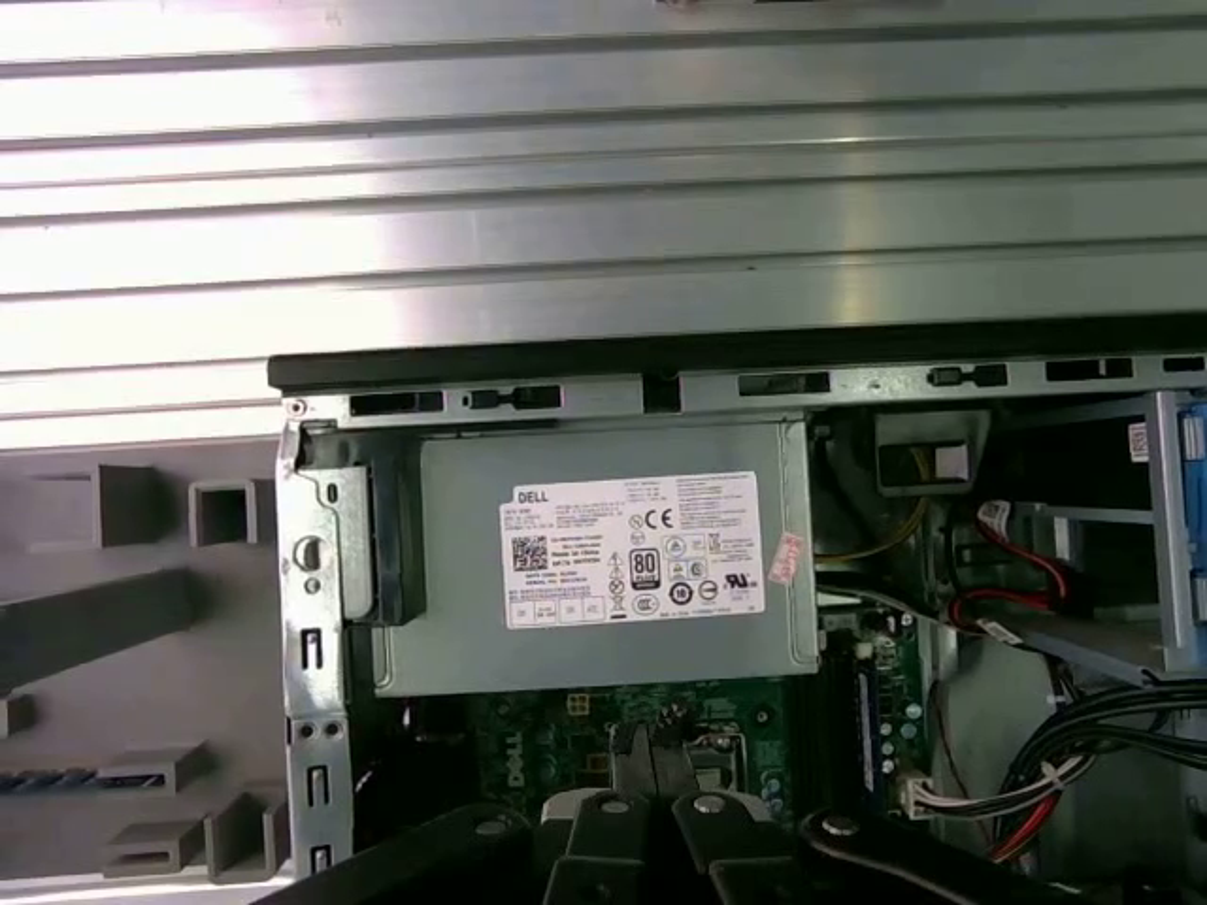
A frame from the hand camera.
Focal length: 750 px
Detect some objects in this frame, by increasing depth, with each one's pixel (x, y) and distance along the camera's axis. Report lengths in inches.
- silver power supply unit: [587, 555], 8.8 in
- black cable bundle: [1083, 730], 12.2 in
- red cable: [1026, 832], 12.3 in
- green circuit board: [532, 747], 14.1 in

